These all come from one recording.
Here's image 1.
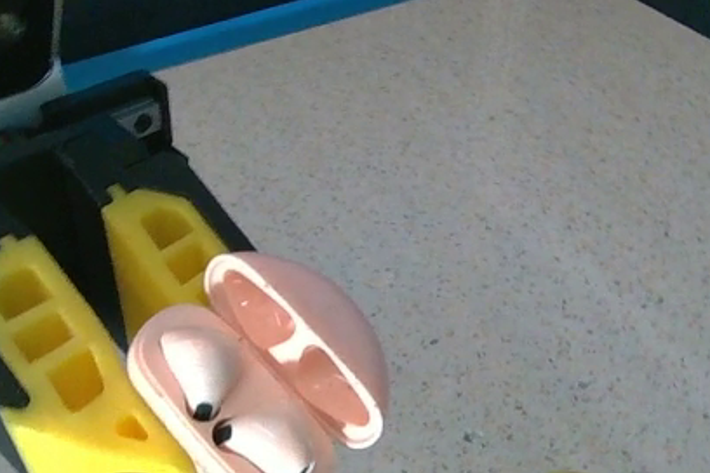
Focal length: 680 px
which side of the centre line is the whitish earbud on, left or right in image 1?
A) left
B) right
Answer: A
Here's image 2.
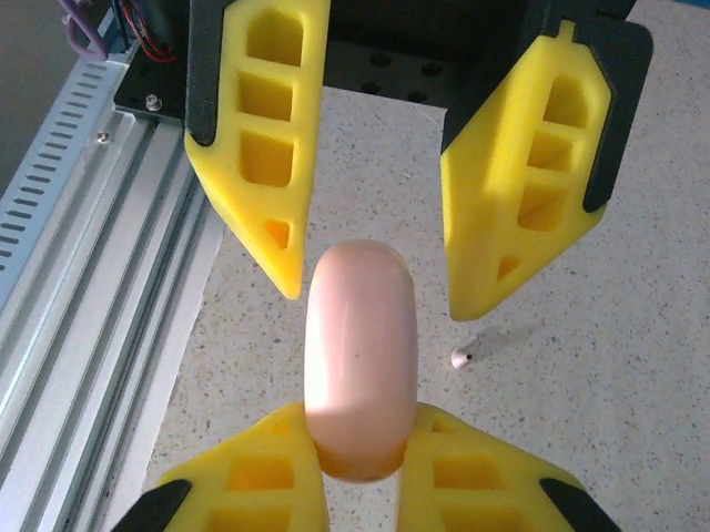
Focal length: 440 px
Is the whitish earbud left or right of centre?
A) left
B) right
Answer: B
